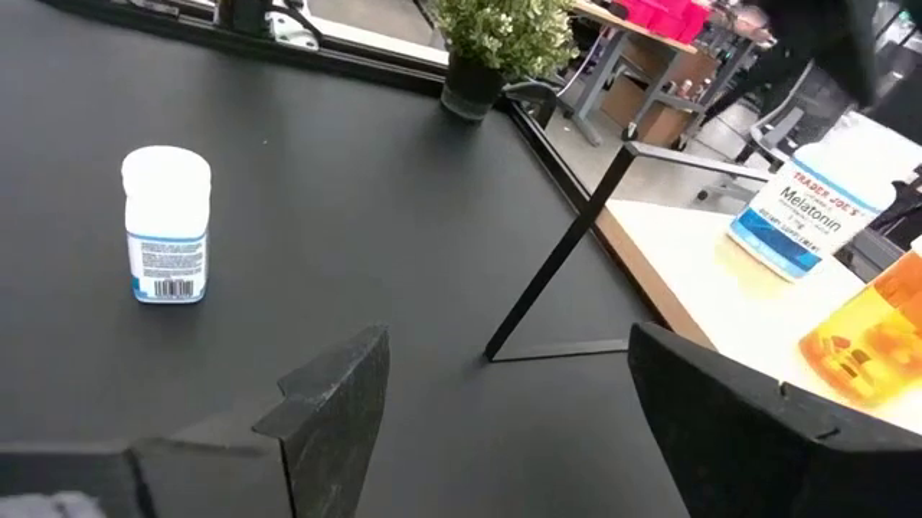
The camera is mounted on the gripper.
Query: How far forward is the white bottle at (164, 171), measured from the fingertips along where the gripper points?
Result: 5.6 in
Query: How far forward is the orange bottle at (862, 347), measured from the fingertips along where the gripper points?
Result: 2.9 in
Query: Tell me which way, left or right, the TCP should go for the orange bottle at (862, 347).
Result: Right
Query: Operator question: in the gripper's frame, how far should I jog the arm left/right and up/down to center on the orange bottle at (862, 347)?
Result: 6.2 in right; 1.9 in down
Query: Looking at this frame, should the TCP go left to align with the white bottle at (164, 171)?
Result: Yes
